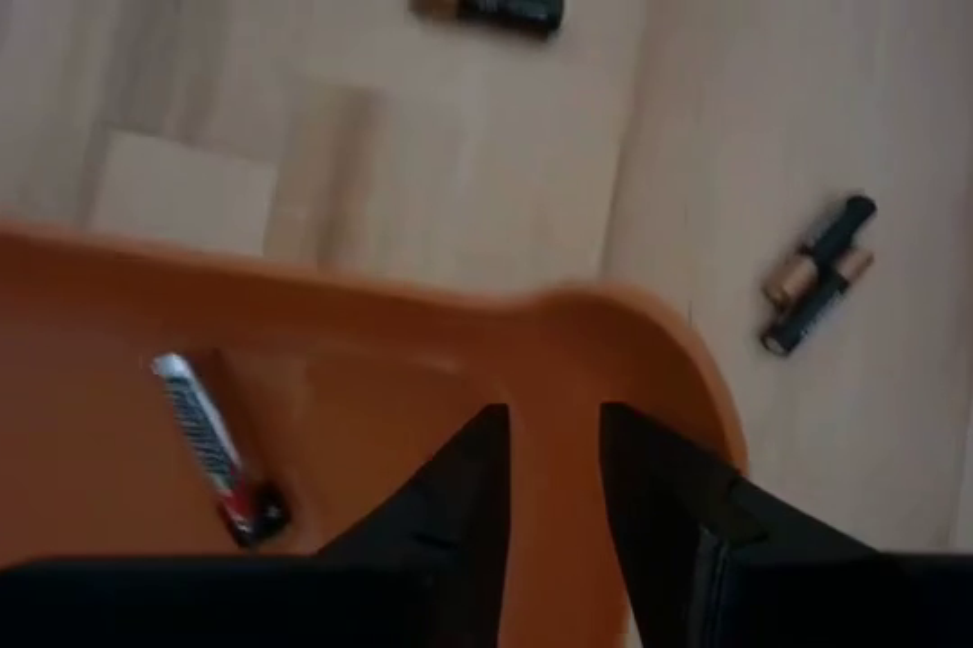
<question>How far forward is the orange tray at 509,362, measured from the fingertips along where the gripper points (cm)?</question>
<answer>4.4 centimetres</answer>
